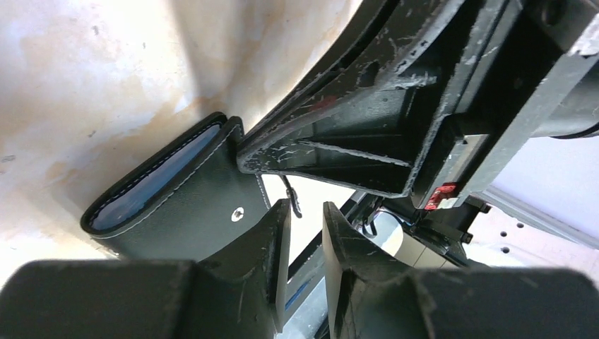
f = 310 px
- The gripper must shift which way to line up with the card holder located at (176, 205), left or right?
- Left.
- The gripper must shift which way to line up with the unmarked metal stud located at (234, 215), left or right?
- Left.
